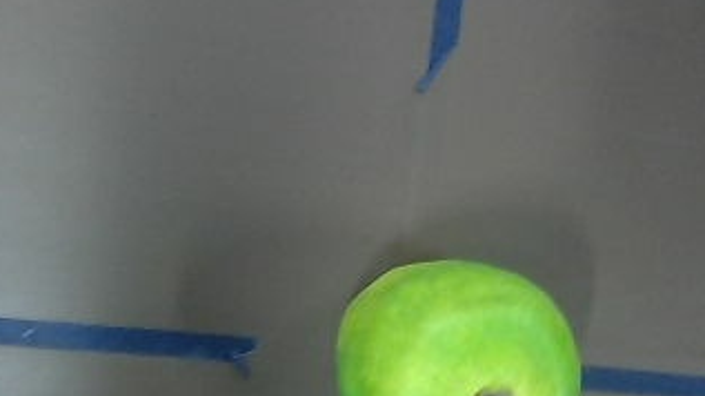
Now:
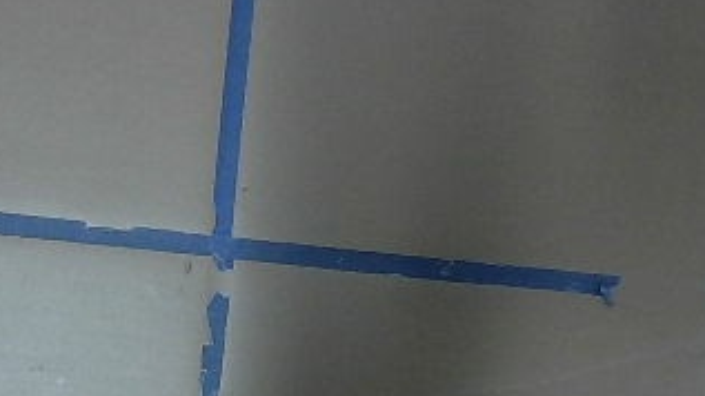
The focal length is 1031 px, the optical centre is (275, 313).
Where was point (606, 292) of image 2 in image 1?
[239, 359]
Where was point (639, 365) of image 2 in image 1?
out of view
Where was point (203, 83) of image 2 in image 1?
out of view
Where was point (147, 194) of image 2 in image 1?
out of view
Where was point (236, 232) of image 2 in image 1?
out of view
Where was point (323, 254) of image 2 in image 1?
out of view
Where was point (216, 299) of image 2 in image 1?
out of view
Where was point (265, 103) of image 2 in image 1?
out of view
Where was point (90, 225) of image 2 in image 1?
out of view
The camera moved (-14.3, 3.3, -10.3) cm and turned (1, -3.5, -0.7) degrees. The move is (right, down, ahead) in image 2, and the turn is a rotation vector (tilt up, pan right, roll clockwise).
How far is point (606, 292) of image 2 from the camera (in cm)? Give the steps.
Same point in image 1: (239, 359)
Lens distortion: small
Corrected for the turn = (239, 359) rotated by (-1, 3.5, 0.7) degrees = (301, 377)
Parallax in x = 301 − 606 = -305 px
Pixels from centre = 301 − 275 = 26 px
Depth = (focal length × move right − pixels from centre × move ahead) ÷ parallax = (1031 × (-14.3) − 26 × (-10.3)) ÷ (-305) = (-14743.3 − (-267.8)) ÷ (-305) = -14475.5 ÷ (-305) = 47.5 cm
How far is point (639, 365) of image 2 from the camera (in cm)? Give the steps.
Same point in image 1: out of view, so can't triangulate
Depth by eye ≈ 48.3 cm
